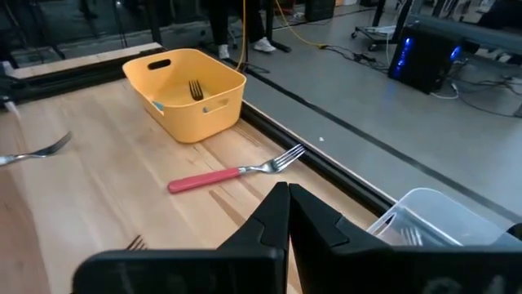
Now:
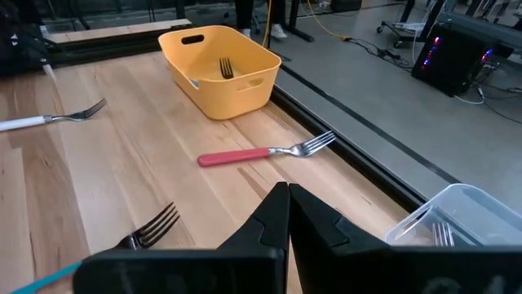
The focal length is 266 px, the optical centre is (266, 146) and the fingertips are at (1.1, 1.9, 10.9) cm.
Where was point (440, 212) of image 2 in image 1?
[408, 216]
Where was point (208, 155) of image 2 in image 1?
[178, 181]
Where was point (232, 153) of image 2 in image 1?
[202, 176]
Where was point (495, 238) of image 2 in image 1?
[467, 238]
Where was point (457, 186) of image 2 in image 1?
[418, 191]
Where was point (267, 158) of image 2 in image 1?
[238, 178]
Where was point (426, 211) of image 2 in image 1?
[393, 215]
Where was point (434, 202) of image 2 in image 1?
[399, 207]
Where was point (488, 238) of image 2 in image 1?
[461, 239]
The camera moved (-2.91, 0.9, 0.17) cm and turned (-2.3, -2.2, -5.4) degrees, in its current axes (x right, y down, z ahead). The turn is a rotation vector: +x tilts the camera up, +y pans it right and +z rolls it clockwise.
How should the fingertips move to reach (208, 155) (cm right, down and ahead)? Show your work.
Match in image 1: (178, 181)
Lens distortion: small
With the camera's turn undone = (178, 181) rotated by (2.3, 2.2, 5.4) degrees = (187, 162)
Disparity in x = 187 − 208 = -21 px
Pixels from centre = 187 − 266 = -79 px
Depth = (focal length × move right − pixels from centre × move ahead) ÷ disparity = (266 × (-2.91) − (-79) × 0.17) ÷ (-21) = (-774.06 − (-13.43)) ÷ (-21) = -760.63 ÷ (-21) = 36.2 cm
Right of the camera = (x − centre x) × depth ÷ focal length = (208 − 266) × 36.2 ÷ 266 = -7.9 cm
Down from the camera = (y − centre y) × depth ÷ focal length = (155 − 146) × 36.2 ÷ 266 = 1.2 cm
Offset = (right, down, depth) − fingertips = (-7.9, 1.2, 36.2) − (1.1, 1.9, 10.9) = (-9.0, -0.7, 25.3) cm
Between the fingers? no
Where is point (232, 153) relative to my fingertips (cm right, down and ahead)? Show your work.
Match in image 1: (202, 176)
Lens distortion: small
With the camera's turn undone = (202, 176) rotated by (2.3, 2.2, 5.4) degrees = (211, 159)
Disparity in x = 211 − 232 = -21 px
Pixels from centre = 211 − 266 = -55 px
Depth = (focal length × move right − pixels from centre × move ahead) ÷ disparity = (266 × (-2.91) − (-55) × 0.17) ÷ (-21) = (-774.06 − (-9.35)) ÷ (-21) = -764.71 ÷ (-21) = 36.4 cm
Right of the camera = (x − centre x) × depth ÷ focal length = (232 − 266) × 36.4 ÷ 266 = -4.7 cm
Down from the camera = (y − centre y) × depth ÷ focal length = (153 − 146) × 36.4 ÷ 266 = 1.0 cm
Offset = (right, down, depth) − fingertips = (-4.7, 1.0, 36.4) − (1.1, 1.9, 10.9) = (-5.8, -0.9, 25.5) cm
Between the fingers? no
